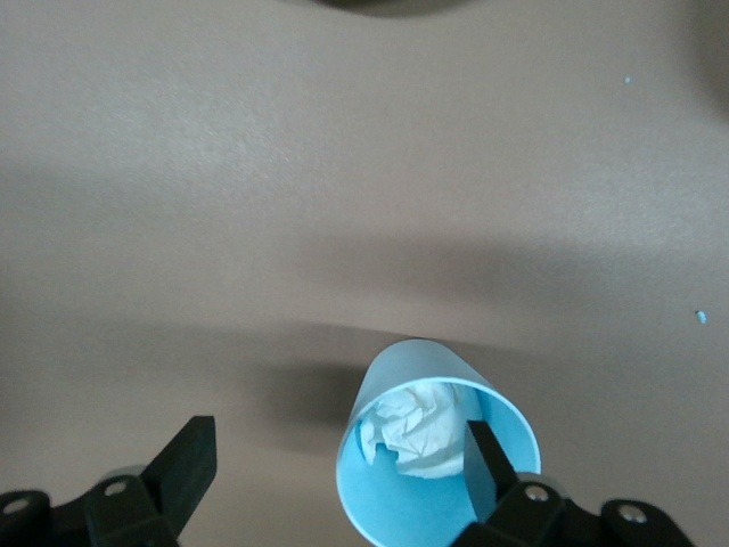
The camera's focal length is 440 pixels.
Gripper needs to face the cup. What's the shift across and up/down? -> right: 2.2 centimeters, down: 4.1 centimeters
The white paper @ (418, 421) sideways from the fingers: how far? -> right: 3.4 centimeters
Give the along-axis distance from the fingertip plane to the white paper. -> 4.2 centimeters
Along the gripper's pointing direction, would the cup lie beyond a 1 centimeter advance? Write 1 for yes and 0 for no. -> 1
